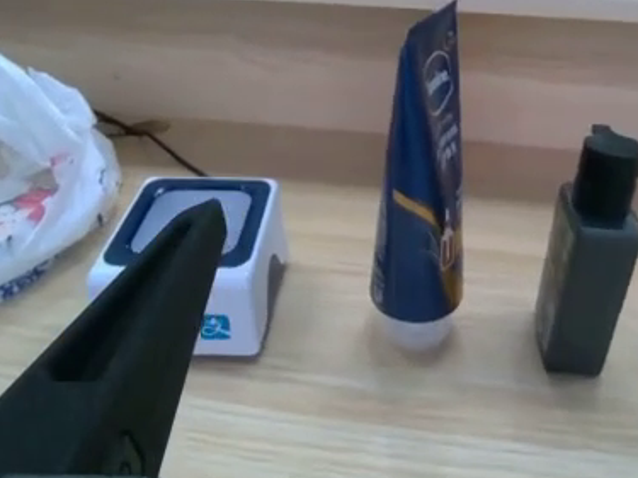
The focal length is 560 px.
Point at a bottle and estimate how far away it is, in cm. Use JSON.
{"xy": [596, 235], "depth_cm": 28.2}
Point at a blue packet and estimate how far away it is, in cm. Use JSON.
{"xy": [417, 244], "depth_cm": 29.4}
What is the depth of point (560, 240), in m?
0.314
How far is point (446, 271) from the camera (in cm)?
31.3
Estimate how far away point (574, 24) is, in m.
0.553
